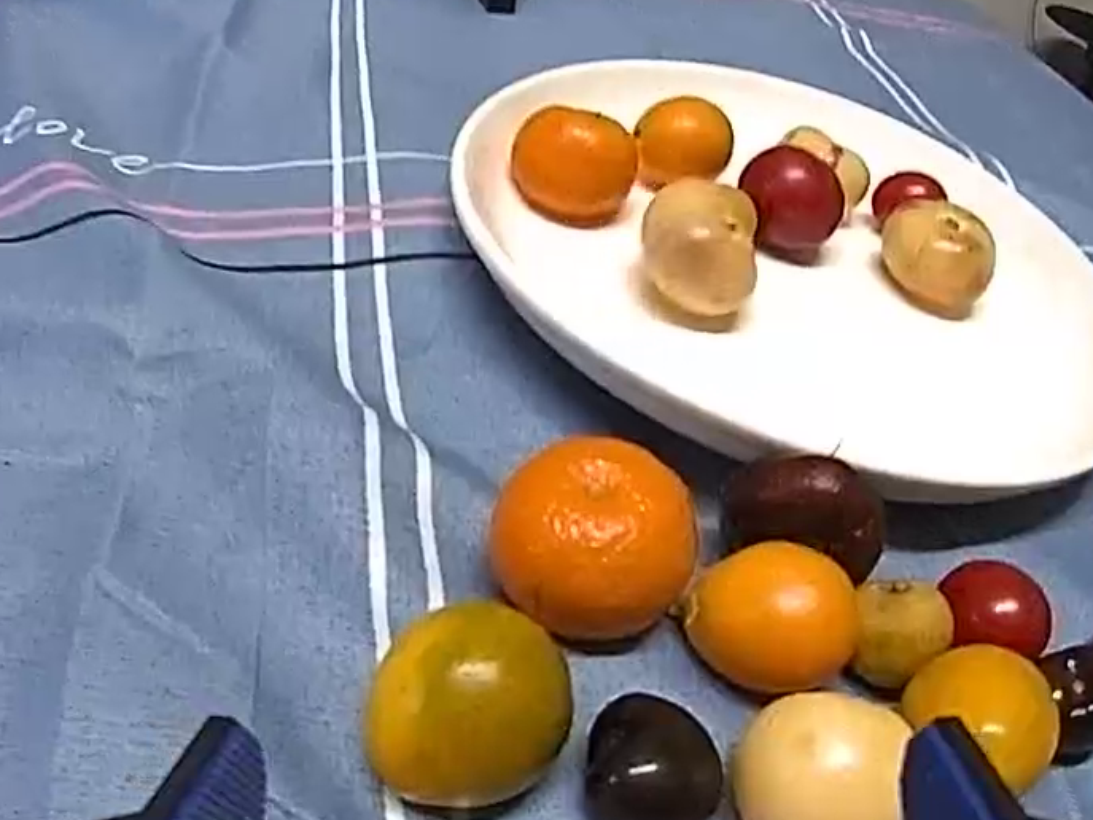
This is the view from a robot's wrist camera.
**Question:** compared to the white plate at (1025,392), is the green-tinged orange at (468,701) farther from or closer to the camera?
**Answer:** closer

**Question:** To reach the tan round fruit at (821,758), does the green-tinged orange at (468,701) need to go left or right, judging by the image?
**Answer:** right

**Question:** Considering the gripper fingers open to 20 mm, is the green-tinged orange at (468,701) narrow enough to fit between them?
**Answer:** no

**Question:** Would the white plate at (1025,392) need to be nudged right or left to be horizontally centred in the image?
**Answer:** left

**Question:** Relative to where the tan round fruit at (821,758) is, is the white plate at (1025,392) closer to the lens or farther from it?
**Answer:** farther

